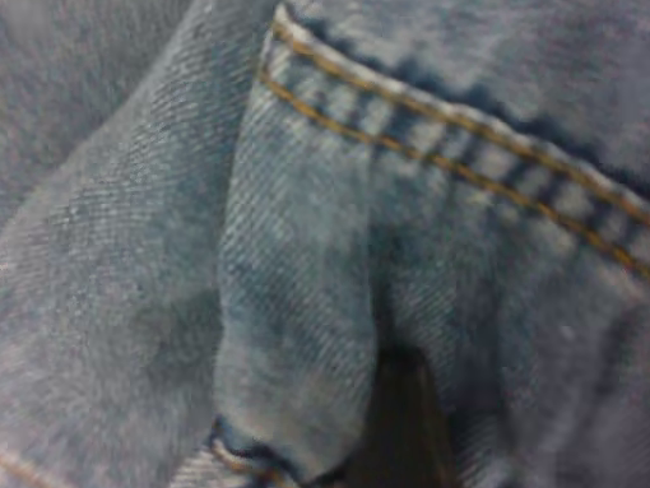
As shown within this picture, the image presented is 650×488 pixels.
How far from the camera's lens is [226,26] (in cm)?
12.1

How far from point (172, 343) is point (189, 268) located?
0.53 inches

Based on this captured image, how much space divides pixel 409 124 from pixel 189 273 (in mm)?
43

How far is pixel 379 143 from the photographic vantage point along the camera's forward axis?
0.116 metres

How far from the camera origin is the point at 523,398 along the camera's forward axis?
0.118 meters

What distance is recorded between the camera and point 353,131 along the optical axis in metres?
0.116

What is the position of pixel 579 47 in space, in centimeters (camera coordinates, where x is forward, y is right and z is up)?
(11.5, 3.7, 2.9)

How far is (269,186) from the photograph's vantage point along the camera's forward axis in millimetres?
116

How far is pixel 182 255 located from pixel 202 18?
3.8cm

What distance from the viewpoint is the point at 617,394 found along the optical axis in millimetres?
116

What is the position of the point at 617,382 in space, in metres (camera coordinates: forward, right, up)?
(0.116, 0.042, -0.020)

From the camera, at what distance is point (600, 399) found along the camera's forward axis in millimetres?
116

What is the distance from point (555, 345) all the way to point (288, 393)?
4.0cm

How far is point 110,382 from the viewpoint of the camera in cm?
13.0

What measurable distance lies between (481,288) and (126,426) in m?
0.062

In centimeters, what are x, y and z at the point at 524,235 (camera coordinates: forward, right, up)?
(11.5, 2.9, 0.1)

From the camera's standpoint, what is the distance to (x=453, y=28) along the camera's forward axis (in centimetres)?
11.5

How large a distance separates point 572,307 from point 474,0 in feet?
0.155
